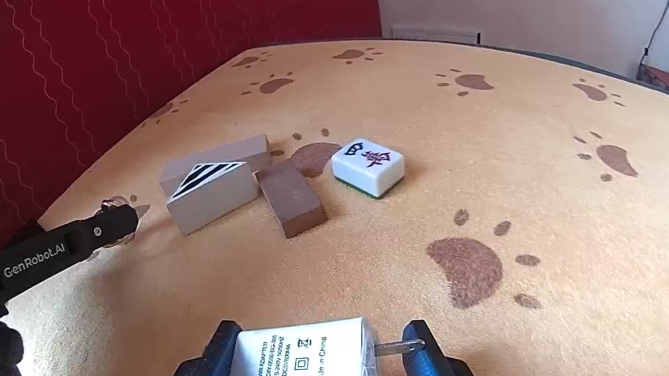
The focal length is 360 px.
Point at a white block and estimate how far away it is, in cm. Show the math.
Pixel: (369, 166)
Edge pixels: (339, 150), (398, 180)
Apparent size = √((398 − 339)² + (180 − 150)²) = 66 px
True size ≈ 4.2 cm
Depth = focal length × true size / apparent size = 360 × 4.2 / 66 = 22.9 cm
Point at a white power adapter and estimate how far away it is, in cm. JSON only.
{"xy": [312, 371], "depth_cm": 9.5}
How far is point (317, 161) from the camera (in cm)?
25.5
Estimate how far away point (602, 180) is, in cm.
19.5
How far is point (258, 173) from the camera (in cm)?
23.4
